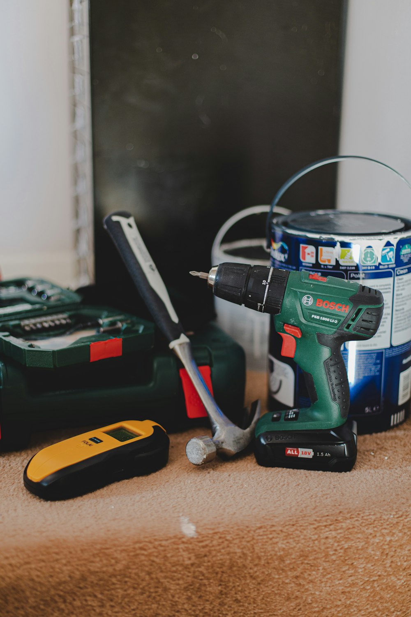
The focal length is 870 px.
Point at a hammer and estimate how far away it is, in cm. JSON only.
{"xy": [177, 341], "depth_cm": 102.9}
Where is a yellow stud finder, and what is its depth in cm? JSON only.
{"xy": [97, 460], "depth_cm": 90.7}
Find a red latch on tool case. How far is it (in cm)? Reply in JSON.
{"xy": [192, 392], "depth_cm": 104.2}
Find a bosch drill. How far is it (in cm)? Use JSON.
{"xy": [312, 350], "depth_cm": 94.5}
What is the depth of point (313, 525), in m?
0.863
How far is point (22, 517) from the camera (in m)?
0.868
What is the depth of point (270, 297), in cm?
93.0
